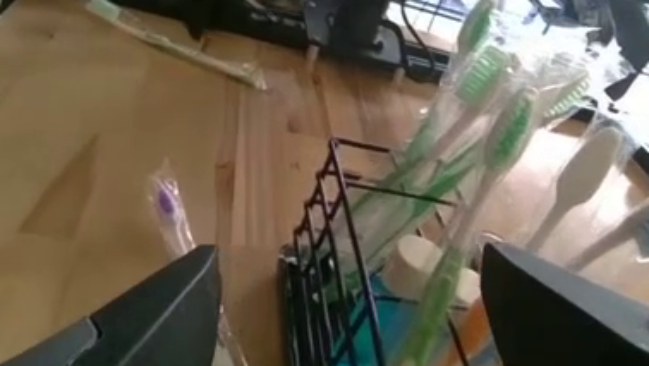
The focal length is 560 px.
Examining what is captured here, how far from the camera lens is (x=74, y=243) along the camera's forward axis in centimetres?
32.0

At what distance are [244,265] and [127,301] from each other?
27.5cm

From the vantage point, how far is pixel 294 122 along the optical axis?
505 millimetres

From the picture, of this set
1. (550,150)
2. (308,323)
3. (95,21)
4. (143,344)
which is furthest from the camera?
(550,150)

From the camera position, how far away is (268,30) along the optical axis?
61.5 cm

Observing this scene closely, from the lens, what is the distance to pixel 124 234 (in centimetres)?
33.7

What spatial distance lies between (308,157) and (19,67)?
0.801ft

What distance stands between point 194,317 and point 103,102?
0.392 metres

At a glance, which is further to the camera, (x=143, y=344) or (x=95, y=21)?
(x=95, y=21)

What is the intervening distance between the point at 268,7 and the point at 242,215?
345 mm

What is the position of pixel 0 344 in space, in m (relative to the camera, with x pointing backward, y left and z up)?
(-0.259, 0.154, -0.077)

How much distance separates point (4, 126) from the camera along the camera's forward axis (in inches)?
14.83

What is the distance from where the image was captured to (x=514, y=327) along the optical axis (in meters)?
0.094

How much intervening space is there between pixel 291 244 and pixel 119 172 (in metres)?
0.131

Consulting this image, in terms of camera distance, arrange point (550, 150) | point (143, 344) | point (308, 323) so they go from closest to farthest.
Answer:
point (143, 344), point (308, 323), point (550, 150)

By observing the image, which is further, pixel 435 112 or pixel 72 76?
pixel 72 76

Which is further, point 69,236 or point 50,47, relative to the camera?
point 50,47

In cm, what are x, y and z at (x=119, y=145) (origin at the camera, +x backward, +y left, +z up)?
(-40.2, 15.1, 2.8)

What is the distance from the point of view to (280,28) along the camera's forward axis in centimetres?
61.7

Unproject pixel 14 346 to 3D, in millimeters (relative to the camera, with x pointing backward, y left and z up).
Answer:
(-261, 148, -78)

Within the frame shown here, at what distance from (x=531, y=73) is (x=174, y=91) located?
13.69 inches

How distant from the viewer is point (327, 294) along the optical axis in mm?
322

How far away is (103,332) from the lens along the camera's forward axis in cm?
6.9
